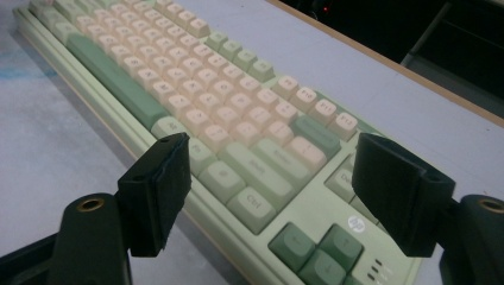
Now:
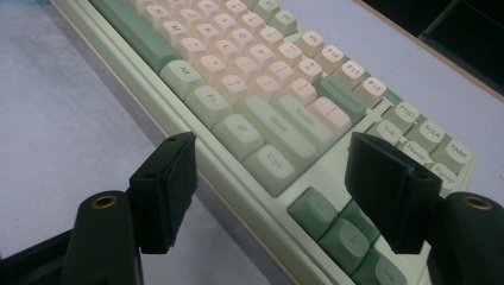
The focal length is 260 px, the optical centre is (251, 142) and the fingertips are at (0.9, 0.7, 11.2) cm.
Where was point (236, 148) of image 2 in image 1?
[219, 193]
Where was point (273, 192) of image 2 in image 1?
[255, 230]
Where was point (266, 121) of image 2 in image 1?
[246, 165]
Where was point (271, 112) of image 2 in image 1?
[250, 156]
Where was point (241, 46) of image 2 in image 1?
[223, 97]
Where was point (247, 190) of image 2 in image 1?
[231, 230]
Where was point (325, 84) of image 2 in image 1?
[300, 124]
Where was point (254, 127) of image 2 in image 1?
[235, 172]
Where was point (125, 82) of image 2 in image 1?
[122, 139]
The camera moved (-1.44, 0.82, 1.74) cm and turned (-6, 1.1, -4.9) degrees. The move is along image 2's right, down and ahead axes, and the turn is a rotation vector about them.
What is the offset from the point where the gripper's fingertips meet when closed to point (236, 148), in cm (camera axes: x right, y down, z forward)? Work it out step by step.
Same point in image 1: (219, 193)
Lens distortion: small
With the camera's turn undone = (219, 193) rotated by (6, -1.1, 4.9) degrees = (211, 162)
Parallax in x = 211 - 236 = -25 px
Pixels from centre = 211 - 251 = -40 px
Depth = (focal length · move right - pixels from centre · move ahead) / parallax = (260 · (-1.44) - (-40) · 1.74) / (-25) = (-374.4 - (-69.6)) / (-25) = -304.8 / (-25) = 12.2 cm
Right of the camera = (x - centre x) · depth / focal length = (236 - 251) · 12.2 / 260 = -0.7 cm
Down from the camera = (y - centre y) · depth / focal length = (148 - 142) · 12.2 / 260 = 0.3 cm
Offset = (right, down, depth) - fingertips = (-0.7, 0.3, 12.2) - (0.9, 0.7, 11.2) = (-1.6, -0.4, 1.0) cm
Is that point where the fingertips would close? maybe
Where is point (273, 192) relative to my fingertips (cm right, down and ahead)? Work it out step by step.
Same point in image 1: (255, 230)
Lens distortion: small
With the camera's turn undone = (255, 230) rotated by (6, -1.1, 4.9) degrees = (244, 200)
Parallax in x = 244 - 273 = -29 px
Pixels from centre = 244 - 251 = -7 px
Depth = (focal length · move right - pixels from centre · move ahead) / parallax = (260 · (-1.44) - (-7) · 1.74) / (-29) = (-374.4 - (-12.18)) / (-29) = -362.22 / (-29) = 12.5 cm
Right of the camera = (x - centre x) · depth / focal length = (273 - 251) · 12.5 / 260 = 1.1 cm
Down from the camera = (y - centre y) · depth / focal length = (192 - 142) · 12.5 / 260 = 2.4 cm
Offset = (right, down, depth) - fingertips = (1.1, 2.4, 12.5) - (0.9, 0.7, 11.2) = (0.2, 1.7, 1.3) cm
Is that point where the fingertips would close? no
